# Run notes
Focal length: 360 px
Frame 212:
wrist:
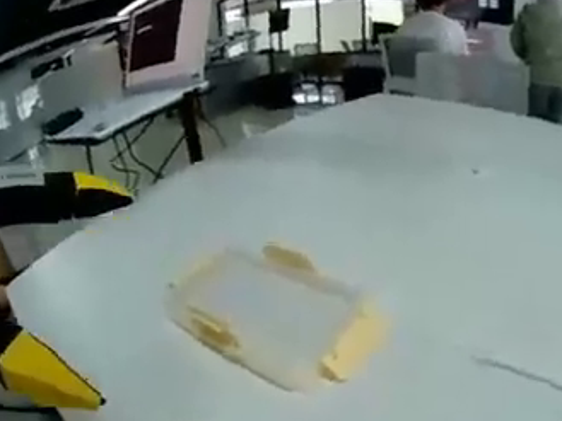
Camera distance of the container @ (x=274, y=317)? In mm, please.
298 mm
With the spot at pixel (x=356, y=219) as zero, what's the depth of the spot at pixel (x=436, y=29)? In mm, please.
1332 mm
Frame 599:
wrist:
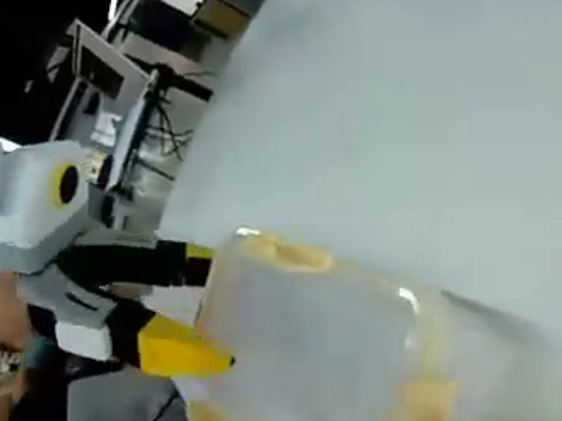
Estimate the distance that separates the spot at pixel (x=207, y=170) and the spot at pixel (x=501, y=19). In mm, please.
487 mm
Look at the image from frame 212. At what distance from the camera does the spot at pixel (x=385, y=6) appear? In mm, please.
4179 mm
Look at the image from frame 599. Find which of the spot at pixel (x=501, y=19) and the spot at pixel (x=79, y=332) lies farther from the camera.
the spot at pixel (x=501, y=19)
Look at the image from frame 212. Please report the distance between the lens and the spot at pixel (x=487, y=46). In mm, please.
2949 mm
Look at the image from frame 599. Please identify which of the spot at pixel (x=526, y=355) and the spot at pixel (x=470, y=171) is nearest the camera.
the spot at pixel (x=526, y=355)
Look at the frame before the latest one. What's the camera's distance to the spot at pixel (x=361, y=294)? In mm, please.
306 mm
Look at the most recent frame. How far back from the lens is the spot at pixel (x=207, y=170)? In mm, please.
602 mm
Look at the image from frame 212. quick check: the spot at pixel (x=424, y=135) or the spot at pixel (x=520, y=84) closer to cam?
the spot at pixel (x=424, y=135)
